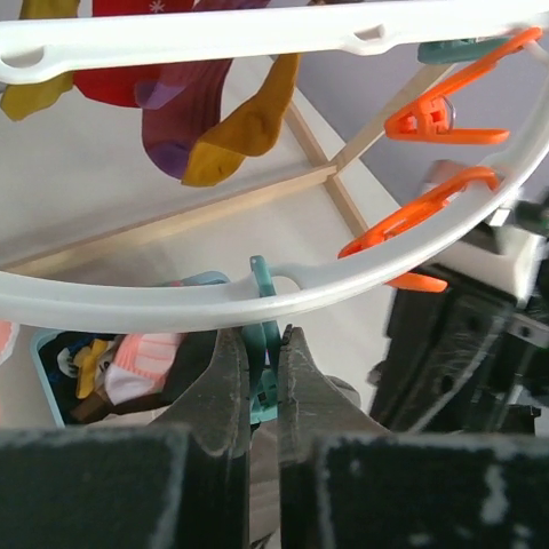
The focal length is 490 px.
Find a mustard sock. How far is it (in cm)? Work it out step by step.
Position in the image: (245, 134)
Edge pixels: (233, 111), (271, 148)
Apparent size = √((271 - 233)² + (148 - 111)²) = 53 px
Real size ≈ 4.1 cm
Distance from the camera = focal length × real size / apparent size = 490 × 4.1 / 53 = 37.9 cm
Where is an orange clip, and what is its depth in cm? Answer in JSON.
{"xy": [421, 122], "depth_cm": 21.6}
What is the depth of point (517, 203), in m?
0.227
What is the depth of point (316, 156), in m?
0.771
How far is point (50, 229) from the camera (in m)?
0.555
